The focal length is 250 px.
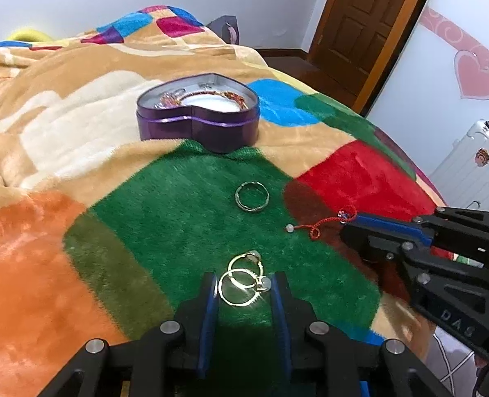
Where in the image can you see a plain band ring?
(253, 198)

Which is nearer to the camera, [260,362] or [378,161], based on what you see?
[260,362]

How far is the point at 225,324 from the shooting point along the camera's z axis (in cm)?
11.0

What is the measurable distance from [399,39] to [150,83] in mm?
1060

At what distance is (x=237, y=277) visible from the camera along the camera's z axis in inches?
5.09

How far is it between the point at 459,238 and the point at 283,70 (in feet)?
6.114

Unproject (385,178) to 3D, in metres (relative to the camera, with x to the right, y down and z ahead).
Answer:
(0.127, -0.020, 0.203)

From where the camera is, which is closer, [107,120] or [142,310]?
[142,310]

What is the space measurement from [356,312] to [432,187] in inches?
9.24

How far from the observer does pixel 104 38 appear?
0.515 metres

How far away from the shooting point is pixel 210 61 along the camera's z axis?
1.036ft

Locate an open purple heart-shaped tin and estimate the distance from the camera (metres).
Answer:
[200, 125], 0.178 metres

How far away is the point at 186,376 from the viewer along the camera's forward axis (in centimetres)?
6.2

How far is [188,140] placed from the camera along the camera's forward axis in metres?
0.189

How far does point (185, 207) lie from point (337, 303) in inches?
4.23

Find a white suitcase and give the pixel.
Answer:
(478, 158)

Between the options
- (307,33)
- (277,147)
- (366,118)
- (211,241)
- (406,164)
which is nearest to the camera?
(211,241)

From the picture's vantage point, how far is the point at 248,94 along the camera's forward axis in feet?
0.679

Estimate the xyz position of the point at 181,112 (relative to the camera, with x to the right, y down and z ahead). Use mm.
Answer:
(-46, -64, 176)

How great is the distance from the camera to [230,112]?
17.2 cm
